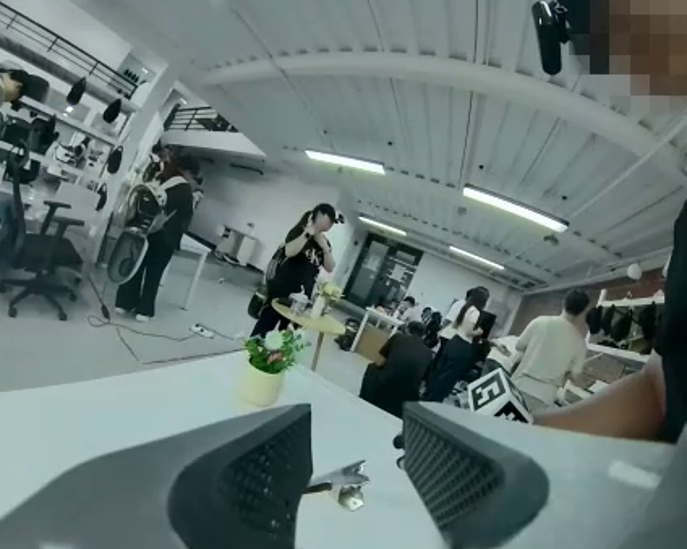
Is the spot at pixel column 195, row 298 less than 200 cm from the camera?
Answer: no
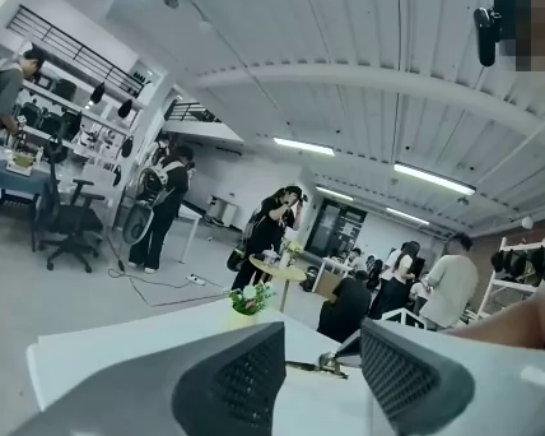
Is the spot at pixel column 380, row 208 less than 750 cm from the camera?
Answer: yes
